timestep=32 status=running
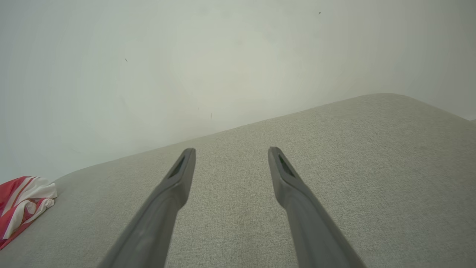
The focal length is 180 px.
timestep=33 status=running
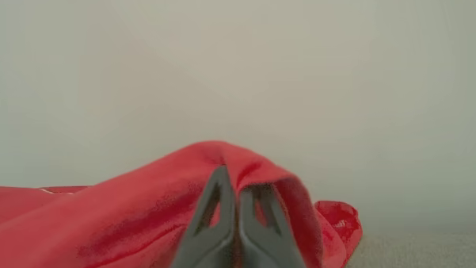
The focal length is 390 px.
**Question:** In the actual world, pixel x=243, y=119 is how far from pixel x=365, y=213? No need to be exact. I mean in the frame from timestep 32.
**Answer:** 486 mm.

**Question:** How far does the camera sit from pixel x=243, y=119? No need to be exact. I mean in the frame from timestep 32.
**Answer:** 635 mm.

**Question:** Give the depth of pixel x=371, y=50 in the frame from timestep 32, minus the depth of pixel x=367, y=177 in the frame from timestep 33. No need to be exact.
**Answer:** 90 mm.

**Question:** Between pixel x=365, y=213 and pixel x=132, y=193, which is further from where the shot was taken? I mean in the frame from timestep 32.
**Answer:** Pixel x=132, y=193.

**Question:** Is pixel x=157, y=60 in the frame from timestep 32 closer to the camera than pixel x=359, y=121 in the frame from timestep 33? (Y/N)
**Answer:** N.

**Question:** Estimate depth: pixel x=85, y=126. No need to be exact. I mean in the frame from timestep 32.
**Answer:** 662 mm.

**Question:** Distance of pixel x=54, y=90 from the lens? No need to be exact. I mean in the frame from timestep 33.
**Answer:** 499 mm.

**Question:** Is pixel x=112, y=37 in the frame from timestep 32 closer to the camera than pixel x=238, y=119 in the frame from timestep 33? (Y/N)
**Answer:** N.

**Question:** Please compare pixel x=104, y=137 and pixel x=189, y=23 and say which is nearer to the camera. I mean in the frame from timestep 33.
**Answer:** Pixel x=189, y=23.

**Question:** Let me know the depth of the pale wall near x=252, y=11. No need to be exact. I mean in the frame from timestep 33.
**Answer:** 391 mm.

